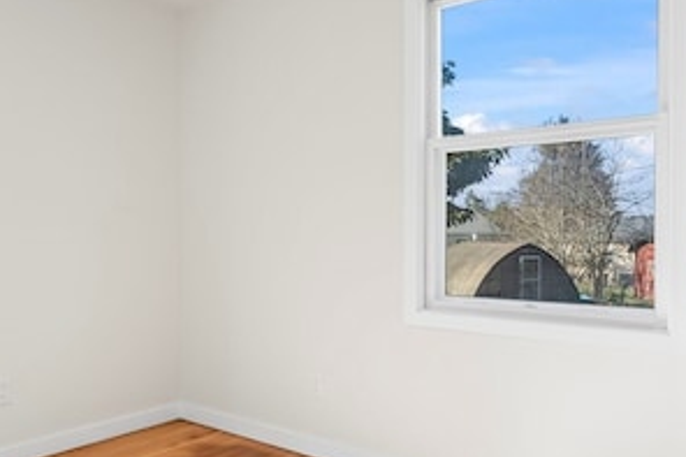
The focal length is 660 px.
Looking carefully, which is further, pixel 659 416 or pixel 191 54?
pixel 191 54

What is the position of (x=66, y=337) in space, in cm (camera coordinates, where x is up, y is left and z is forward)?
(-59, 150, 336)

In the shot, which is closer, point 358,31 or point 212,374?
point 358,31

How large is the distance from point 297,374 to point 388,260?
2.78ft

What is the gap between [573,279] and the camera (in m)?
2.93

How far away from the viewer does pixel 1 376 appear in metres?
3.04

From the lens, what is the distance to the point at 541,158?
3.00 m

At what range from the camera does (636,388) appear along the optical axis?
2.65 meters

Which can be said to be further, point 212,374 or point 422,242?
point 212,374

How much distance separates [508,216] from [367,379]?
1030 mm

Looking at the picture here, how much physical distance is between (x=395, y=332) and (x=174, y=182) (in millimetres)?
1739

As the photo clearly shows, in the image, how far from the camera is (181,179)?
407 cm

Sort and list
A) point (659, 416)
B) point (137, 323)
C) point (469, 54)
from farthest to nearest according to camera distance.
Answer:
point (137, 323)
point (469, 54)
point (659, 416)

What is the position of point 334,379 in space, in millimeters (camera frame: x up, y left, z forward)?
(-772, 64, 3420)

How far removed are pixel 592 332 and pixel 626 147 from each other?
74 cm

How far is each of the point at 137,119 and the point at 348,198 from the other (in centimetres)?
141

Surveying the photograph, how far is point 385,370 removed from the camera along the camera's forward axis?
3.25m

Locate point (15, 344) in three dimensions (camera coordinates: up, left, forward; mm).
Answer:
(-587, 1661, 3107)

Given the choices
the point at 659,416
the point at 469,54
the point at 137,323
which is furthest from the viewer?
the point at 137,323

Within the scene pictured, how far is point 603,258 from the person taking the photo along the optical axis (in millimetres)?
2844

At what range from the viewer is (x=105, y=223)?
11.8 ft

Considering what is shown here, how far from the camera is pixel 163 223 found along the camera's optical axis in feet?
13.0

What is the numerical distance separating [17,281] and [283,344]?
4.75 ft
